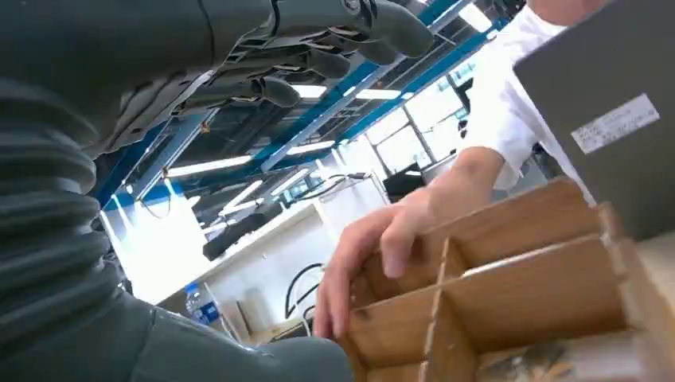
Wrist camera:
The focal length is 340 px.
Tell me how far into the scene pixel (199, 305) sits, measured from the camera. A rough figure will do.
86 cm

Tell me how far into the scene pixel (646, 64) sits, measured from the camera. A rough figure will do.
31 cm

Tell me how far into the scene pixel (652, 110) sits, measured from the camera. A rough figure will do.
32 cm

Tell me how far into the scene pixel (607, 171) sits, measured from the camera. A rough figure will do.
36 cm

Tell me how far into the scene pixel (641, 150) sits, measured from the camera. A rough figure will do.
34 cm

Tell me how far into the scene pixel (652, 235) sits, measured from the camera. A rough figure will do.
37 cm

